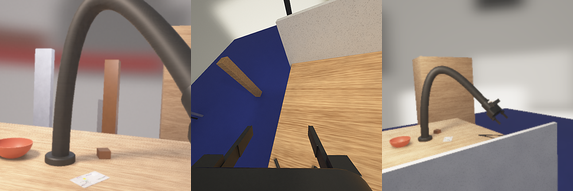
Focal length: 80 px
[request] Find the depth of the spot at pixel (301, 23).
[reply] 230 millimeters
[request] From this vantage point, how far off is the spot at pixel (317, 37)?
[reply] 252 millimeters
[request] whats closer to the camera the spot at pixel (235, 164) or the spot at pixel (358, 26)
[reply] The spot at pixel (358, 26)
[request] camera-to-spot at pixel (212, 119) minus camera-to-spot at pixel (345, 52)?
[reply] 1363 millimeters
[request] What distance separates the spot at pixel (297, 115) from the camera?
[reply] 225 millimeters
